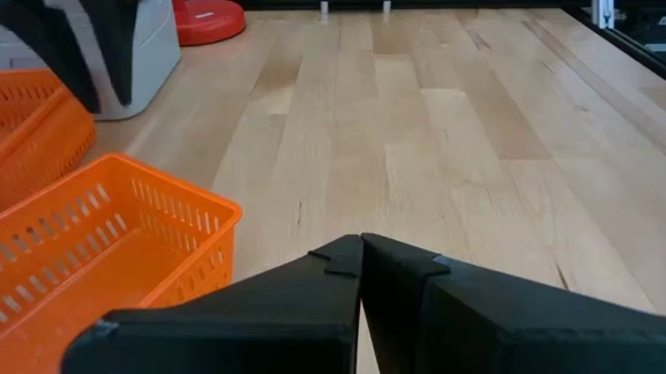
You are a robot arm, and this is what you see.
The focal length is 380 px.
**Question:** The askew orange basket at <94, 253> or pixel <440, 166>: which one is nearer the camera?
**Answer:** Looks like the askew orange basket at <94, 253>.

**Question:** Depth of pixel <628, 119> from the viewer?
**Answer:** Depth: 37.2 cm.

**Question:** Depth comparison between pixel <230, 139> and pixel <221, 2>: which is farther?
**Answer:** Pixel <221, 2> sits farther back.

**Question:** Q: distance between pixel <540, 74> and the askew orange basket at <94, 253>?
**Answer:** It's about 49.6 cm.

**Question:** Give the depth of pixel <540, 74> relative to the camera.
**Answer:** Close to 45.5 cm.

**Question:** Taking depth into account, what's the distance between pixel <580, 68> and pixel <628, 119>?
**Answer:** Straight line: 12.4 cm.

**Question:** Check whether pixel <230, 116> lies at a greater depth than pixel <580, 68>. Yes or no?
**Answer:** no

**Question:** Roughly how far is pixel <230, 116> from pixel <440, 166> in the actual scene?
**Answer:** Around 21.6 cm, point to point.

